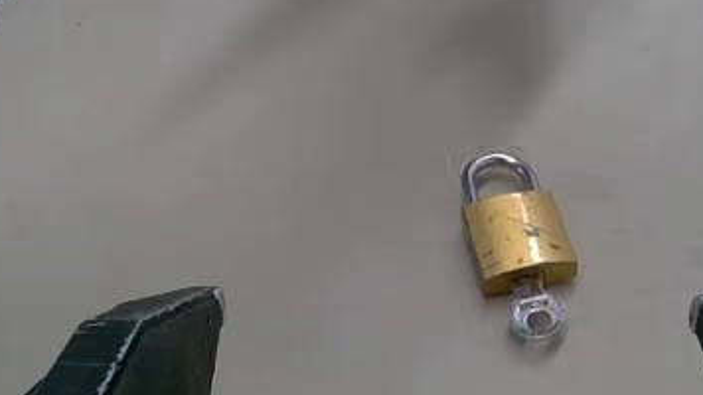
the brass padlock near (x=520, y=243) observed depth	18.0 centimeters
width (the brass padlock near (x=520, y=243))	2.2 centimeters
